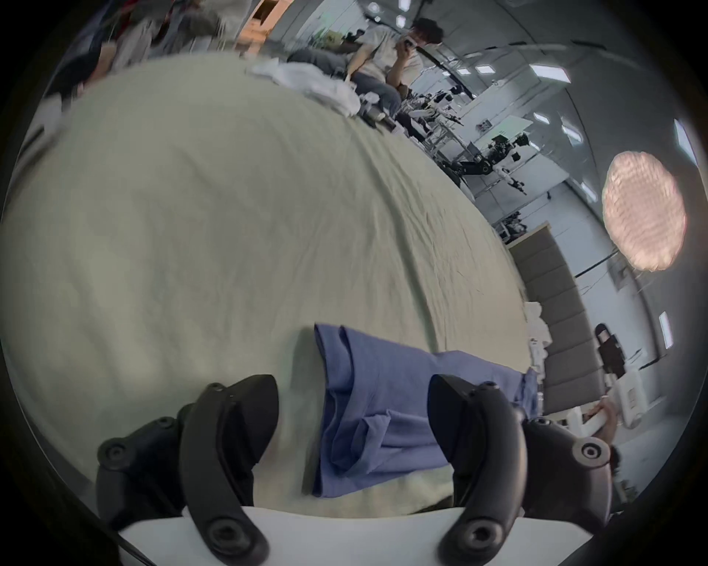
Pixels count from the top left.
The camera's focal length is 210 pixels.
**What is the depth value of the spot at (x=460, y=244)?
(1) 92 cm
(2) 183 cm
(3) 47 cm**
(3)

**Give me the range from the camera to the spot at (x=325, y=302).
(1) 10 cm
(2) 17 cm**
(2)

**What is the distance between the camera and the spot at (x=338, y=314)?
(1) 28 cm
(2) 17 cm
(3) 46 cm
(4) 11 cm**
(2)

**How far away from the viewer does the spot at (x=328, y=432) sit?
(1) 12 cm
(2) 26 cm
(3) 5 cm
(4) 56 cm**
(1)

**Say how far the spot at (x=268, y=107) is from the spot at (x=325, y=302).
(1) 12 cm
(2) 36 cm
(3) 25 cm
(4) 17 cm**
(2)

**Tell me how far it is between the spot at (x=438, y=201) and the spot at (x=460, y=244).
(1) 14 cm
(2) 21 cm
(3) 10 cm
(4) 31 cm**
(1)

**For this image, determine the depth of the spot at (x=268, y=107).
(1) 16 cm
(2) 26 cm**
(2)

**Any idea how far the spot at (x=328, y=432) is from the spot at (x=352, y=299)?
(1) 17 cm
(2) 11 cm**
(2)

